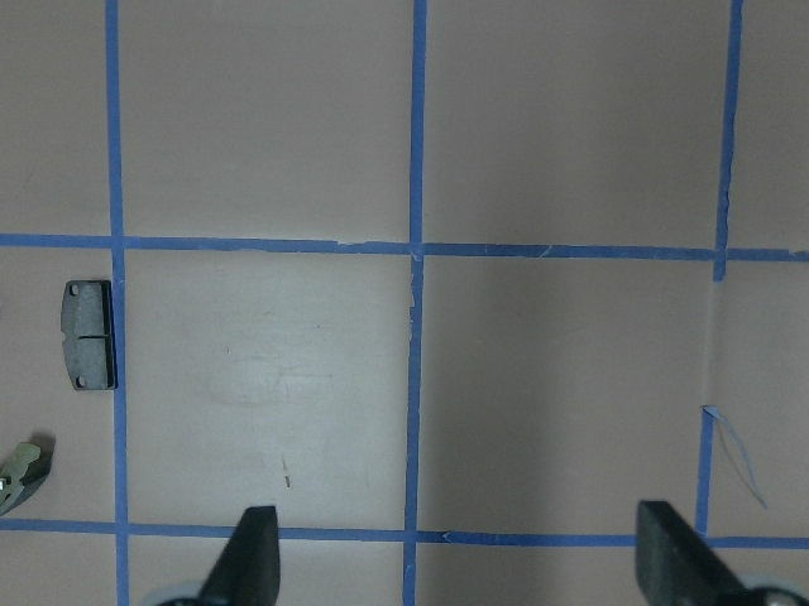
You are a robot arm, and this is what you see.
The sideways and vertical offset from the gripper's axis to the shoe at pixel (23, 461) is 319 millimeters left and 100 millimeters down.
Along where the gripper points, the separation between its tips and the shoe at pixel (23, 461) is 290 millimeters.
